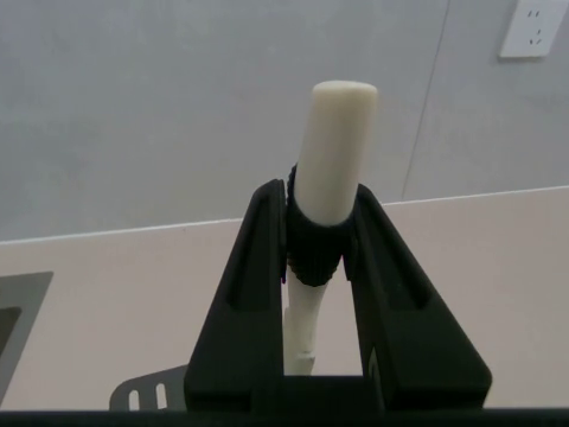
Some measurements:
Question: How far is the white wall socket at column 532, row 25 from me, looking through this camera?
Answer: 49.8 centimetres.

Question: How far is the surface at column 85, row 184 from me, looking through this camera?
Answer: 52.5 centimetres.

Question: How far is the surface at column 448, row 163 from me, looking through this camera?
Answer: 60.9 centimetres.

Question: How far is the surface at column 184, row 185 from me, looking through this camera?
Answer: 55.1 centimetres.

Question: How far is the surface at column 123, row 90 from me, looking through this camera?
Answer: 46.3 centimetres.

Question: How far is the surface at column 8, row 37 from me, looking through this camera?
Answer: 41.2 centimetres.

